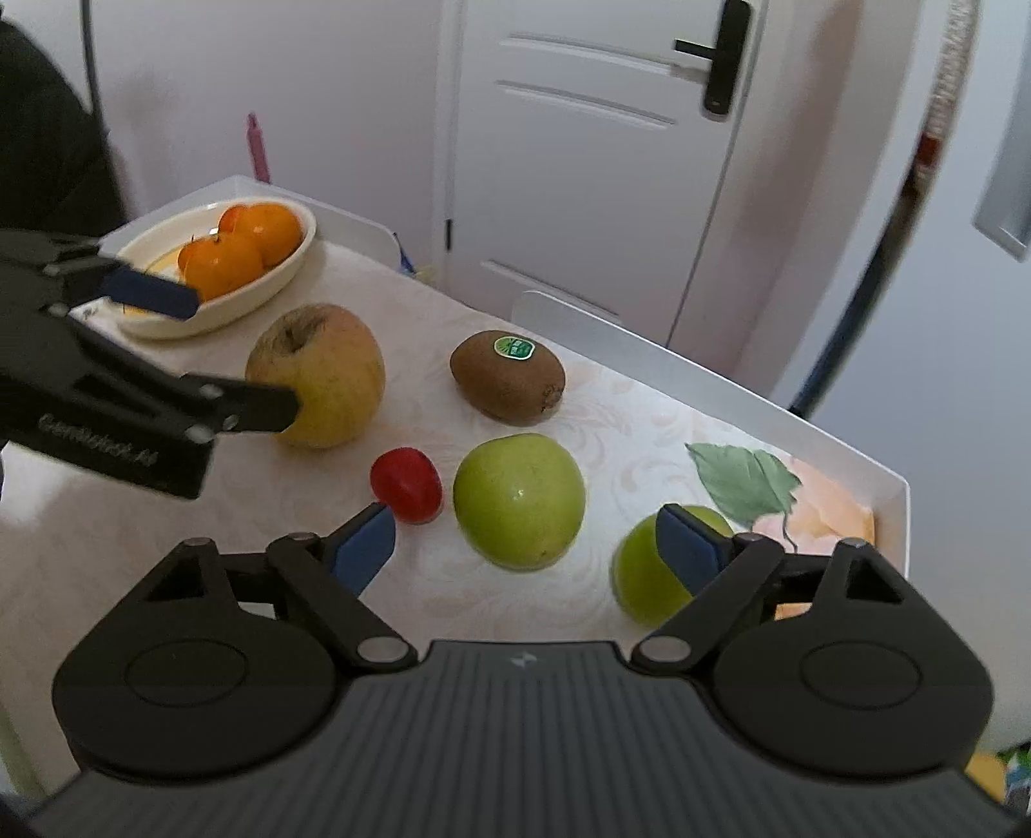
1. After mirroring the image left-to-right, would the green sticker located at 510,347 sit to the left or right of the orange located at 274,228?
left
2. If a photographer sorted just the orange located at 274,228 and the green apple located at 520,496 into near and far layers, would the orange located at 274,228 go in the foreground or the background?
the background
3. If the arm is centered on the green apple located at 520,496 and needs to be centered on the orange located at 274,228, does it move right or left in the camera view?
left
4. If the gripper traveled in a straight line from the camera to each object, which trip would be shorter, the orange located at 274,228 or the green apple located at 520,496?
the green apple
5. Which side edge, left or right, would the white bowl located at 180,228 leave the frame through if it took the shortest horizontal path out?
left
